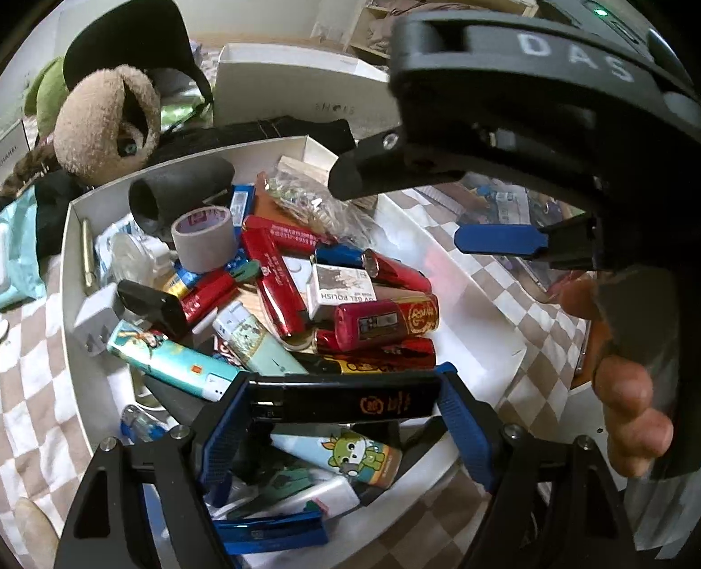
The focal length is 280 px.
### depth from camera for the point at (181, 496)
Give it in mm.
42

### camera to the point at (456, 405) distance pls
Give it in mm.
87

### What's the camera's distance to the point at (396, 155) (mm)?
68

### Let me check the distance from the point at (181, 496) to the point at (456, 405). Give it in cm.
9.1

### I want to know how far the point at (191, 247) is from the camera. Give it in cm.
15.2

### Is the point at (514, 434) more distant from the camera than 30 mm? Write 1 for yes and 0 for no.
1

